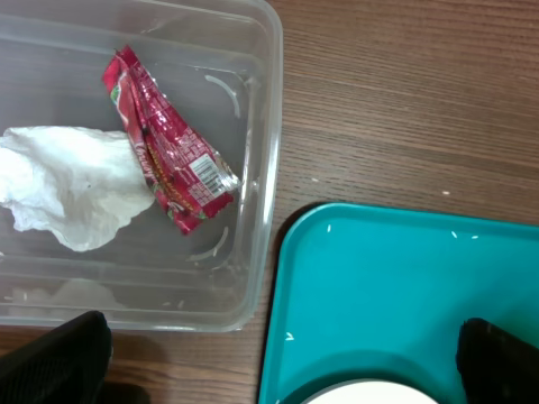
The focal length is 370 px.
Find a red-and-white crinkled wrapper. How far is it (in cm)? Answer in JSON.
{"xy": [192, 181], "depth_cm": 27.9}
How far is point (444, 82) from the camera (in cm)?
32.0
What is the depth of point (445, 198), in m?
0.326
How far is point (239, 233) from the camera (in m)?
0.302
